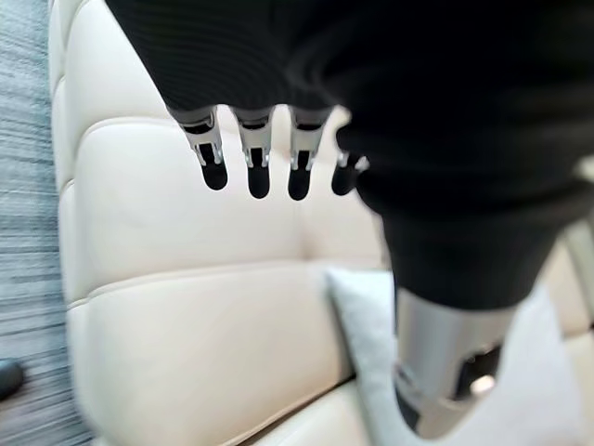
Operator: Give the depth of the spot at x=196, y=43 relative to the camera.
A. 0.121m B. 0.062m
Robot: B. 0.062m
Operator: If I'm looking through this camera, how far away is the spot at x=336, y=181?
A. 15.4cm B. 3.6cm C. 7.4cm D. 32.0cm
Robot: A. 15.4cm
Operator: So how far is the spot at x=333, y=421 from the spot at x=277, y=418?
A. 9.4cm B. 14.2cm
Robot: A. 9.4cm
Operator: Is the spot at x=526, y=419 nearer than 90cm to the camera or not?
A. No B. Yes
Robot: B. Yes
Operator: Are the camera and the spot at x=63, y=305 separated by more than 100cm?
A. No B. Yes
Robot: A. No
